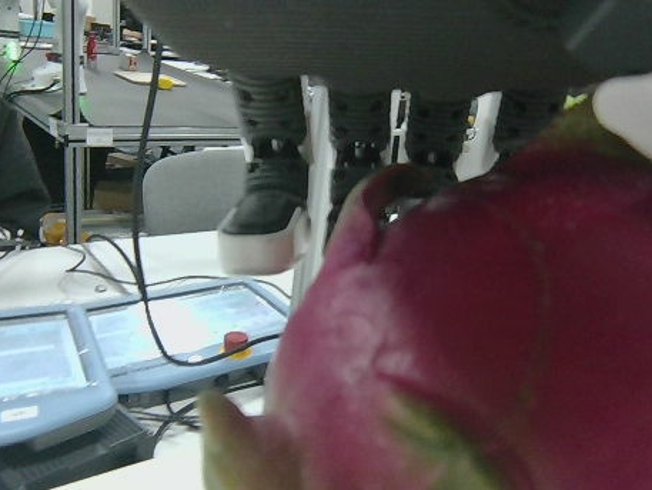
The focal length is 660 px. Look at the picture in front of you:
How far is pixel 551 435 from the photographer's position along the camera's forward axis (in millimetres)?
85

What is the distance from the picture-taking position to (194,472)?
0.50 meters

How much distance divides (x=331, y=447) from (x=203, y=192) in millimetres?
1261

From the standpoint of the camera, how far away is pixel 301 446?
0.307 feet

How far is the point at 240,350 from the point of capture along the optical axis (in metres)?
0.77

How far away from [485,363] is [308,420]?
26 mm

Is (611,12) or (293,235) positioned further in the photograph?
(293,235)

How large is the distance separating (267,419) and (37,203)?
1282 mm

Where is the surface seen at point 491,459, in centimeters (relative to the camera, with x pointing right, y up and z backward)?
(2.1, -2.8, -8.4)

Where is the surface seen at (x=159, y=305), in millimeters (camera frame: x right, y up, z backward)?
(-221, -80, -888)

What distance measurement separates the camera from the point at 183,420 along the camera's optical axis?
0.70 m

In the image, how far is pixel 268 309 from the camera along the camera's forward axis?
0.91 metres

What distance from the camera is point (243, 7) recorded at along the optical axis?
84 mm

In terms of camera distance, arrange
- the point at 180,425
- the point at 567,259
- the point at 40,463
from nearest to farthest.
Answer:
the point at 567,259, the point at 40,463, the point at 180,425

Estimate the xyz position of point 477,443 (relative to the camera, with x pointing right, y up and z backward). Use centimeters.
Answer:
(2.0, -2.6, -8.5)

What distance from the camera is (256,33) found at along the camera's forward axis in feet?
0.29

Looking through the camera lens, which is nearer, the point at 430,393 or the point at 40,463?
the point at 430,393

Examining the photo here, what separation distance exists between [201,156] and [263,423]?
1260mm

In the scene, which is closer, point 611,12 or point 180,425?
point 611,12

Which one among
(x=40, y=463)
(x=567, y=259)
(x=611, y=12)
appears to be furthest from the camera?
(x=40, y=463)

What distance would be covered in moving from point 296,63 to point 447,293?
39 mm

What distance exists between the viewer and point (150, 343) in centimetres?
78.8

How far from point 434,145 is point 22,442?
0.49 m
